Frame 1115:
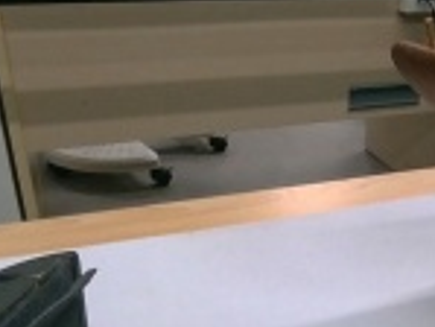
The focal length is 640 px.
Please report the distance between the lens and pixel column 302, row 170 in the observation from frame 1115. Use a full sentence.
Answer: In camera coordinates, pixel column 302, row 170 in the observation from frame 1115 has a depth of 213.0 centimeters.
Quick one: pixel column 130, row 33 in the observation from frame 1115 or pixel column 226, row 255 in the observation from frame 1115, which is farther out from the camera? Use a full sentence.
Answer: Of pixel column 226, row 255 in the observation from frame 1115 and pixel column 130, row 33 in the observation from frame 1115, the one farther from the camera is pixel column 130, row 33 in the observation from frame 1115.
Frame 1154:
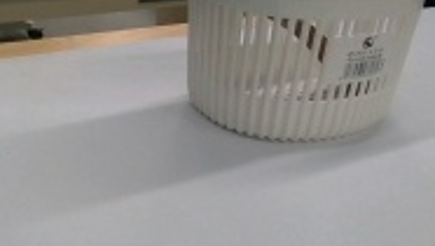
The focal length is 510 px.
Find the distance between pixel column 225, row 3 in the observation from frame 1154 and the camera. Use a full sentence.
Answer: The depth of pixel column 225, row 3 in the observation from frame 1154 is 29.8 centimeters.
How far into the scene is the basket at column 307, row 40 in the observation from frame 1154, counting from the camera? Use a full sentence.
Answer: From the lens, the basket at column 307, row 40 in the observation from frame 1154 is about 29.4 centimeters away.
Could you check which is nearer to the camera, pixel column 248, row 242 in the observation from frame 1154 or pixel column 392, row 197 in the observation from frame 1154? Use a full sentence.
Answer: Looking at pixel column 248, row 242 in the observation from frame 1154 and pixel column 392, row 197 in the observation from frame 1154, what sits nearer the lens is pixel column 248, row 242 in the observation from frame 1154.
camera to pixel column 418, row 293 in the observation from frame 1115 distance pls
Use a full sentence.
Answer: As far as I can tell, pixel column 418, row 293 in the observation from frame 1115 is 36.9 centimeters from the camera.
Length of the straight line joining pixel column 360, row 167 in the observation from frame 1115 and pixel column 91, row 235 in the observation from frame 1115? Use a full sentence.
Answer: Between pixel column 360, row 167 in the observation from frame 1115 and pixel column 91, row 235 in the observation from frame 1115, the distance is 173.5 centimeters.
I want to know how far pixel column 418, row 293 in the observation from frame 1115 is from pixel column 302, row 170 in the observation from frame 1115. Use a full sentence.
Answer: Going straight from pixel column 418, row 293 in the observation from frame 1115 to pixel column 302, row 170 in the observation from frame 1115 covers 177.0 centimeters.
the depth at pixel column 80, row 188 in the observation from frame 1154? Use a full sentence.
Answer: From the lens, pixel column 80, row 188 in the observation from frame 1154 is about 26.6 centimeters away.
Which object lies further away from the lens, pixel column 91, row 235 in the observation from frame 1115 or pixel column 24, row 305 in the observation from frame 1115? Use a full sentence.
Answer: Between pixel column 91, row 235 in the observation from frame 1115 and pixel column 24, row 305 in the observation from frame 1115, the object deeper in the scene is pixel column 91, row 235 in the observation from frame 1115.
